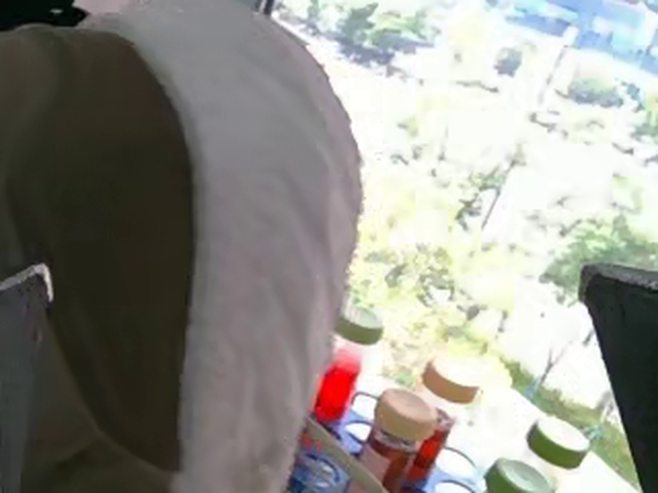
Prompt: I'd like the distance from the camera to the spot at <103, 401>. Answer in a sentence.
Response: I'd estimate 0.163 m.

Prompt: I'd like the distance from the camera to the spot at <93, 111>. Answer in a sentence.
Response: I'd estimate 0.158 m.

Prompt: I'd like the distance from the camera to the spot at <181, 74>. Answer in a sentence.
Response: I'd estimate 0.165 m.

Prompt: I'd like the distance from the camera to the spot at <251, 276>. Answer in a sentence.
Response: I'd estimate 0.160 m.

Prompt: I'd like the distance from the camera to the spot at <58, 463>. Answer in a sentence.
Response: I'd estimate 0.164 m.

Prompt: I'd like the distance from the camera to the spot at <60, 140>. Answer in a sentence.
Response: I'd estimate 0.153 m.

